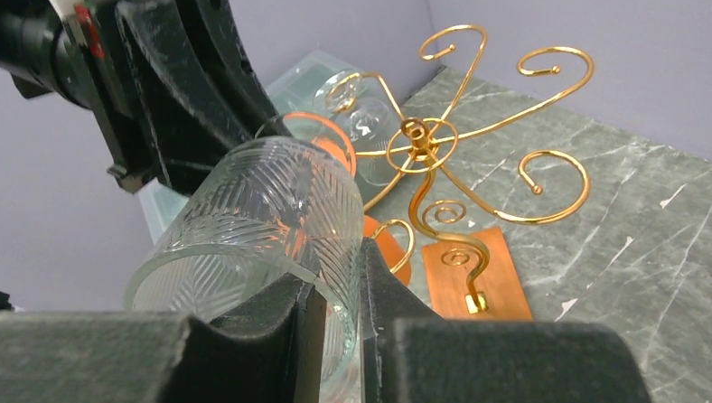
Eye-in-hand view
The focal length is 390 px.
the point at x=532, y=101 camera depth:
71.1 cm.
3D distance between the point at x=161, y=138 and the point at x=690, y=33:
57.2 cm.
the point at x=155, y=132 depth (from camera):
18.8 cm.
